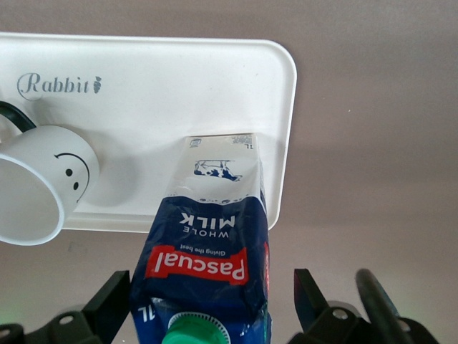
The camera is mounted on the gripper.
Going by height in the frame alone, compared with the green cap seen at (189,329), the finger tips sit higher.
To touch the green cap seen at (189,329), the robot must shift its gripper 0.3 in to the left, 0.1 in down and 1.8 in back.
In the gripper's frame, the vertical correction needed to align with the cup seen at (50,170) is 2.1 in up.
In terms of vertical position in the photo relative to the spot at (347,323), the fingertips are further up.
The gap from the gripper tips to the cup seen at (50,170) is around 6.5 in.
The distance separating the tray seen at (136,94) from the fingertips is 7.6 in.
